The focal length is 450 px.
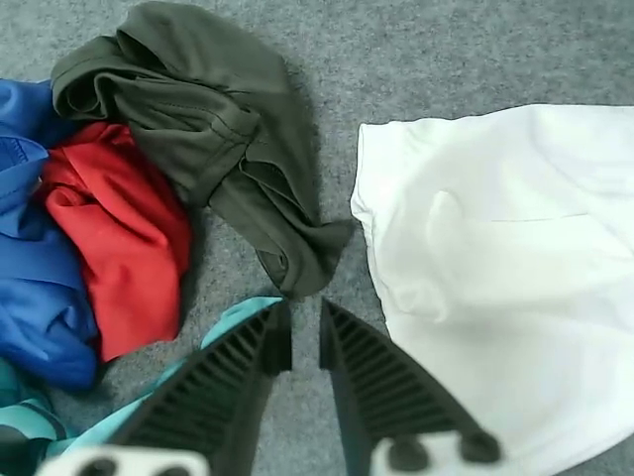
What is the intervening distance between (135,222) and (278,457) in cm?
15.3

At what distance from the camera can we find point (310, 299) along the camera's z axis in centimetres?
27.8

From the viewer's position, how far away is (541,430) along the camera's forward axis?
0.244 meters

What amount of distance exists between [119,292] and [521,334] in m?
0.229

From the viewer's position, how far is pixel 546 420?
0.245m

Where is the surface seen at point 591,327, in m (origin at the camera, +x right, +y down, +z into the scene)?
(0.158, 0.051, 0.256)

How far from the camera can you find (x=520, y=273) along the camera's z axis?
26.9cm

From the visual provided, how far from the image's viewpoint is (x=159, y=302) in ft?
0.842

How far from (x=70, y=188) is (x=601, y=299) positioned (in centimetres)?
30.9

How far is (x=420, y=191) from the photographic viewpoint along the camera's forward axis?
0.290 m

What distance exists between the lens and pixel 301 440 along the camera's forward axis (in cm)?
25.3

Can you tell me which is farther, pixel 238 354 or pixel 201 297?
pixel 201 297

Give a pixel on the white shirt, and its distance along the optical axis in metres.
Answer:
[505, 258], 0.273 metres

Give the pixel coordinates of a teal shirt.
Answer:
[233, 321]

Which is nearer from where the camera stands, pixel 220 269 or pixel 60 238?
pixel 60 238

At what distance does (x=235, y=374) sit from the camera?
0.331 feet

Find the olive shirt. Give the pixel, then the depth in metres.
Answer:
(199, 119), 0.250 metres

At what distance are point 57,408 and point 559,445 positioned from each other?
0.292 metres

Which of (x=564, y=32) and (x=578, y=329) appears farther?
(x=564, y=32)

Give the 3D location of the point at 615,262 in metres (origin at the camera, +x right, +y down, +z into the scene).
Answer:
(0.178, 0.014, 0.266)
